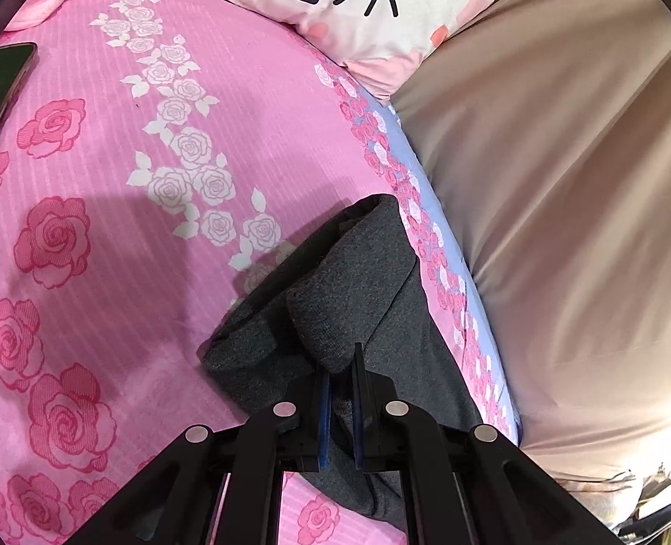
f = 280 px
Give me the depth of the spot at x=313, y=331.
A: 24.1 centimetres B: 2.7 centimetres C: 11.7 centimetres D: 5.6 centimetres

C: 11.7 centimetres

how far away is the spot at x=539, y=159 from the camera in this shot
A: 15.4 centimetres B: 32.4 centimetres C: 3.5 centimetres D: 7.3 centimetres

B: 32.4 centimetres

Distance from camera to the spot at x=567, y=243 minus distance to the spot at x=128, y=211: what is it?
A: 23.9 centimetres B: 13.9 centimetres C: 41.3 centimetres D: 71.2 centimetres

A: 23.9 centimetres

Work out how far the spot at x=423, y=193 is from the spot at x=313, y=331.
A: 129.3 centimetres B: 246.5 centimetres C: 67.8 centimetres D: 35.5 centimetres

D: 35.5 centimetres

Depth reading at the spot at x=331, y=106?
A: 123.9 centimetres B: 12.5 centimetres C: 57.7 centimetres D: 26.9 centimetres

D: 26.9 centimetres

How far back from the lens is the spot at x=505, y=273?
A: 45.4 centimetres B: 23.6 centimetres C: 6.4 centimetres D: 12.3 centimetres

A: 45.4 centimetres

What's the camera depth reading for the spot at x=423, y=193?
A: 40.8 centimetres B: 20.7 centimetres

A: 40.8 centimetres

